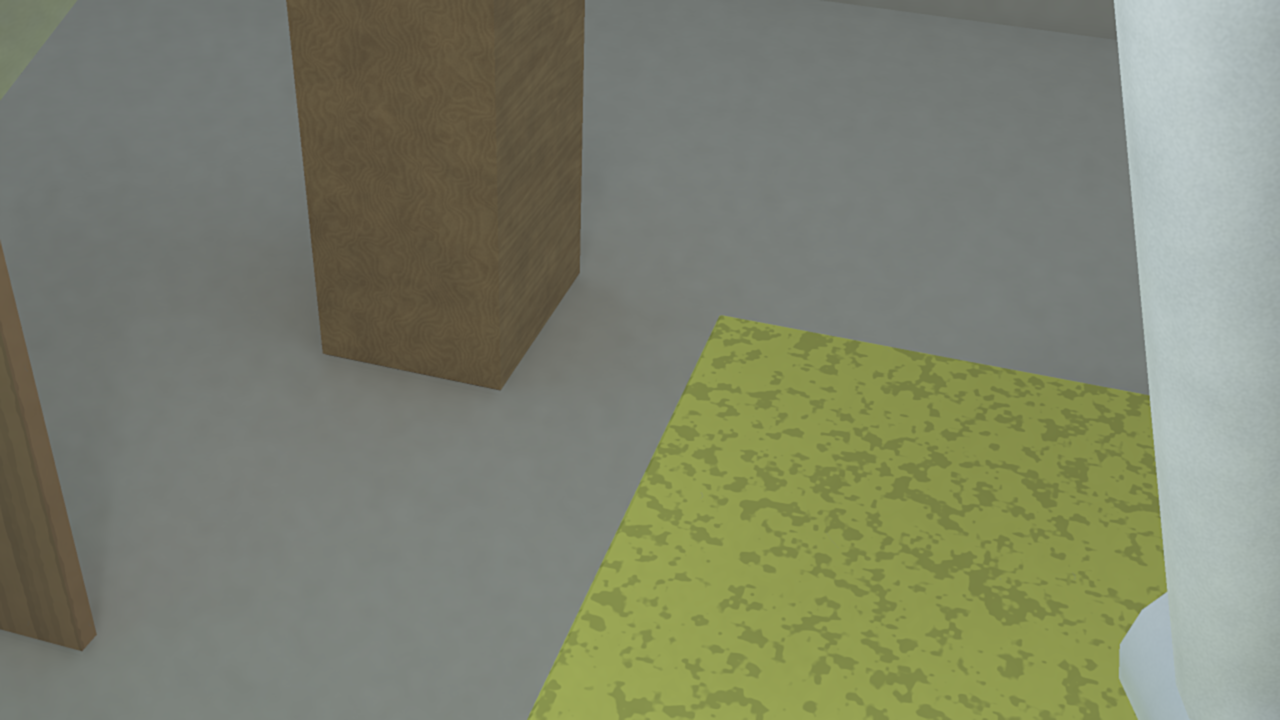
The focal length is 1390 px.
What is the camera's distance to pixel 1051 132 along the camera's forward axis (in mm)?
3229

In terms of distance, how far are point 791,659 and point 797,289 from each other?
1989 millimetres

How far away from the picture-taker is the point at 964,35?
12.284 feet

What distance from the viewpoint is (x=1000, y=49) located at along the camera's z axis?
3667 mm

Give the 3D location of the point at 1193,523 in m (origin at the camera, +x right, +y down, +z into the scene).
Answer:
(0.114, 0.034, 0.285)

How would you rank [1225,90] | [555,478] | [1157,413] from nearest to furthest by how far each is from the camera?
[1225,90] → [1157,413] → [555,478]

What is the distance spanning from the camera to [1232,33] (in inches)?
8.48

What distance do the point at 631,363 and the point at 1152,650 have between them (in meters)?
2.012

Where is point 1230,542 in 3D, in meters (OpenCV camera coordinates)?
(0.119, 0.037, 0.279)

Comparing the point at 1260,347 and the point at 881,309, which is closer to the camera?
the point at 1260,347

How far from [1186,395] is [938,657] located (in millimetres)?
385

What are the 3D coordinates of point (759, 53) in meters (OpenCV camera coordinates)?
(0.308, -0.790, 3.573)

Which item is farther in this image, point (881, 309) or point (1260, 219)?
point (881, 309)

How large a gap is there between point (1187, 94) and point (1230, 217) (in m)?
0.024

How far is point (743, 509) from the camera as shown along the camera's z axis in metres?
0.709

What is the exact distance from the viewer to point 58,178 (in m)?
2.833

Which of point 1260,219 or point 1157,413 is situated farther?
point 1157,413

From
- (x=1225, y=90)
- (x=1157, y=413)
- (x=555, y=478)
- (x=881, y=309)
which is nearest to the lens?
(x=1225, y=90)

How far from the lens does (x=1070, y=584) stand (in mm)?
672

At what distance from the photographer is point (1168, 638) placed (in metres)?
0.343

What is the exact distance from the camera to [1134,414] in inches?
31.25
